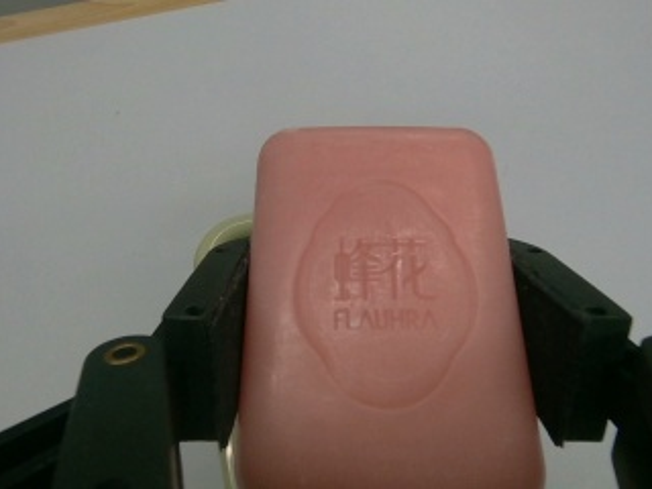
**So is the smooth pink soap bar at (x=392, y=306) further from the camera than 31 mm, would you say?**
yes

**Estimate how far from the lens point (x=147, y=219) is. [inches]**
roughly 8.2 in

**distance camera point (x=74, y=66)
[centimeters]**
roughly 26.5 cm

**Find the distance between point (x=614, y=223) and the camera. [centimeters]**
roughly 20.4 cm

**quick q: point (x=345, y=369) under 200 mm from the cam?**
yes

